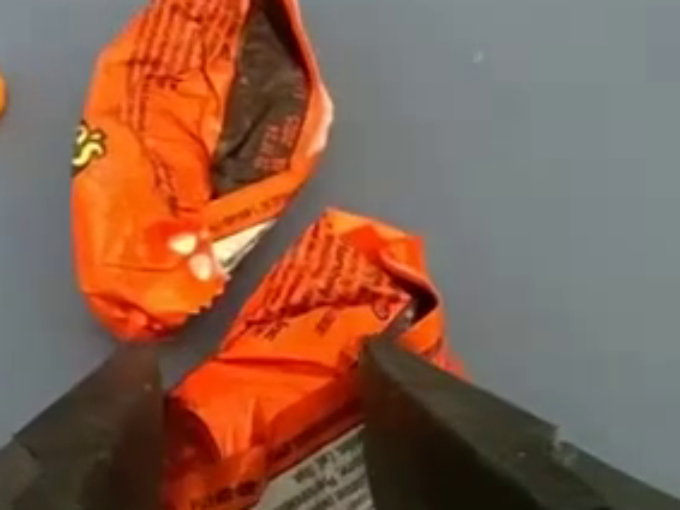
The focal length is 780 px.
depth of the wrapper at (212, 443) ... 94 millimetres.
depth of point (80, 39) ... 149 millimetres.
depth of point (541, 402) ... 132 millimetres.
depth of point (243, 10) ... 134 millimetres.
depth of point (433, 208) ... 147 millimetres.
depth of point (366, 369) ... 102 millimetres.
